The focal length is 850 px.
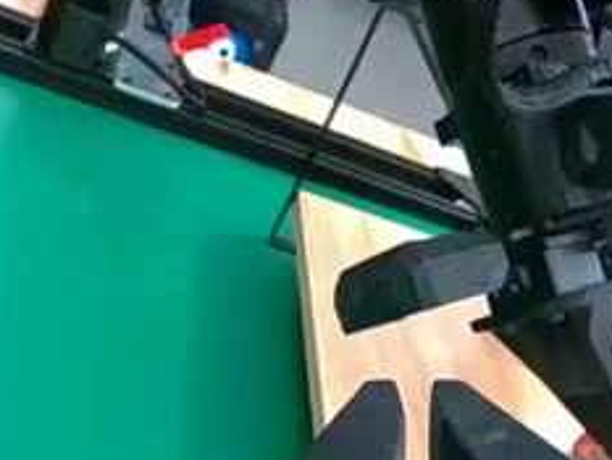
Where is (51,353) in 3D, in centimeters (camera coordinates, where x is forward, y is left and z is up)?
(42.0, 12.3, -6.0)

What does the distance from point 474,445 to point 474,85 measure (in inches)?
9.11

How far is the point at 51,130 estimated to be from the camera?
0.589 metres

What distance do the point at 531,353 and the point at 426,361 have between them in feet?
0.562

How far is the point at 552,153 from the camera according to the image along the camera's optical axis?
28.6 cm

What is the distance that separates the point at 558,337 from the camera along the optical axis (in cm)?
29.5

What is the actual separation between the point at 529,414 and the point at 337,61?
9.486 ft

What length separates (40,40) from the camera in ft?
2.081

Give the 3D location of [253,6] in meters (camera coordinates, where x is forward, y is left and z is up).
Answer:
(2.051, 0.119, 0.519)

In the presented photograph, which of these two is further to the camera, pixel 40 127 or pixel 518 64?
pixel 40 127

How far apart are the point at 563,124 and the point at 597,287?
2.21 inches

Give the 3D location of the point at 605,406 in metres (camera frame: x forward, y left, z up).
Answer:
(0.292, -0.105, -0.062)

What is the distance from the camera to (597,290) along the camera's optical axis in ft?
0.902

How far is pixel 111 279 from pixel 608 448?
0.950 ft

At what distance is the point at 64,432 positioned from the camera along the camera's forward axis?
15.11 inches

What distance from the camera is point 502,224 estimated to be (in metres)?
0.296

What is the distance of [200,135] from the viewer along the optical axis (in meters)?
0.661

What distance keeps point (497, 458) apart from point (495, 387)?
41.6 cm

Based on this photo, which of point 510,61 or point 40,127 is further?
point 40,127

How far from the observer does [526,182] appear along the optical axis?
0.287 m
